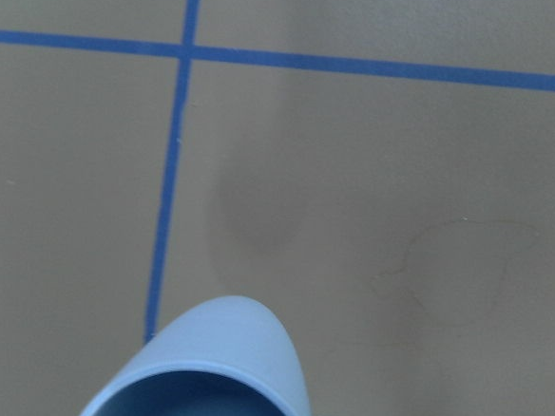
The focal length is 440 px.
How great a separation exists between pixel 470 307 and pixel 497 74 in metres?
0.152

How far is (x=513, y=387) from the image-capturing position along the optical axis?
28.4 centimetres

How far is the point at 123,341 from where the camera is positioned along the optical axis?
333mm

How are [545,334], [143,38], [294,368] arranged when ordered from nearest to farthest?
[294,368]
[545,334]
[143,38]

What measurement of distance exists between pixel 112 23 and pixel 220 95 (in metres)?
0.104

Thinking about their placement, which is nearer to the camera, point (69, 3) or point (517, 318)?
point (517, 318)

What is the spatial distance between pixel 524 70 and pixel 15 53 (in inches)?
14.74

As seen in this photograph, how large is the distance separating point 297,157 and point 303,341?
12.9cm

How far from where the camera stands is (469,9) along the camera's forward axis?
286 mm

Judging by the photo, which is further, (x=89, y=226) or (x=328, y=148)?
(x=89, y=226)

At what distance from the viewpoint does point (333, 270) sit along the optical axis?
30.4 centimetres

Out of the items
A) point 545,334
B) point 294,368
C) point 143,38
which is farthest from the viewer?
point 143,38

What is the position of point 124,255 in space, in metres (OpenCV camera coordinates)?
(-0.116, 0.036, 0.331)

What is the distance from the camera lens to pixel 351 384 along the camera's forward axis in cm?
30.2

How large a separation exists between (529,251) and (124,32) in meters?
0.324

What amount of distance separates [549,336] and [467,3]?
221mm

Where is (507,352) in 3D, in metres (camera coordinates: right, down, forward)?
(0.148, 0.093, 0.284)

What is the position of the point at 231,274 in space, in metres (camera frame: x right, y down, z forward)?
(-0.033, 0.048, 0.317)

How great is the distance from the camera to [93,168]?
1.099ft

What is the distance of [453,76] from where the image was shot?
0.946ft

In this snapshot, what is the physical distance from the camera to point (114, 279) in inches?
13.12

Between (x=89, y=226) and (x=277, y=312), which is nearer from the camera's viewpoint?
(x=277, y=312)

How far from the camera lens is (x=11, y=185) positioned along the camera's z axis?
34.8 cm
